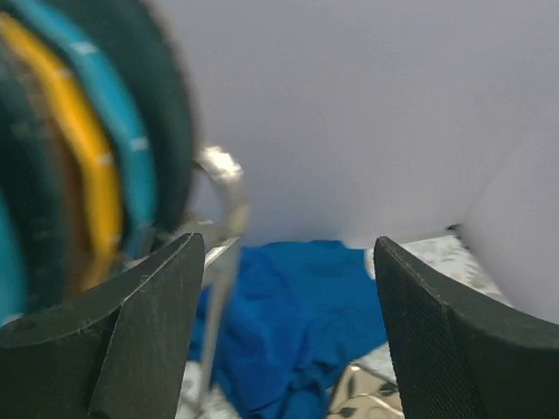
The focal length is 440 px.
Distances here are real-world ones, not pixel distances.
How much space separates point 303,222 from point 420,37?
1.188ft

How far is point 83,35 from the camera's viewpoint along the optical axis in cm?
24.4

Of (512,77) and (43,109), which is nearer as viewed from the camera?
(43,109)

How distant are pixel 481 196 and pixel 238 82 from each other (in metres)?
0.62

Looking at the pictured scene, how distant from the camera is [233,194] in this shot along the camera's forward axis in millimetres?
308

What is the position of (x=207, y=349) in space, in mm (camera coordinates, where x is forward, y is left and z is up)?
(442, 70, -138)

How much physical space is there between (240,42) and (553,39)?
0.52 metres

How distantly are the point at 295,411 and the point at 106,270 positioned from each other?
1.345 feet

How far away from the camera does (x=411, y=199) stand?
0.86 metres

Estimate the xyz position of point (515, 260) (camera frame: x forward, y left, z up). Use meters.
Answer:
(0.864, -0.468, -0.101)

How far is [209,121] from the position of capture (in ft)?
1.93

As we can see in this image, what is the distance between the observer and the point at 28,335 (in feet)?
0.22

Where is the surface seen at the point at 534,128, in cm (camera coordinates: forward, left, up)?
(80.2, -47.6, 15.0)

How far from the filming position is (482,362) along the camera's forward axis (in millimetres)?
65

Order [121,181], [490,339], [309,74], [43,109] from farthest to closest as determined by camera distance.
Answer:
[309,74], [121,181], [43,109], [490,339]

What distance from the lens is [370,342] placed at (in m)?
0.70

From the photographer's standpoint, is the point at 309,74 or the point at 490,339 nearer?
the point at 490,339

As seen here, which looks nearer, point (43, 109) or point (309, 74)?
point (43, 109)

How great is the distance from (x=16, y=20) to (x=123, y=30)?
0.05 metres

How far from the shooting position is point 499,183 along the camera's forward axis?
88.2 centimetres

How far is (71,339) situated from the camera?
0.215 feet

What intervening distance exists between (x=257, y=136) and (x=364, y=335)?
1.151 feet

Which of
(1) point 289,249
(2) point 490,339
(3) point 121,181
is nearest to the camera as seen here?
(2) point 490,339
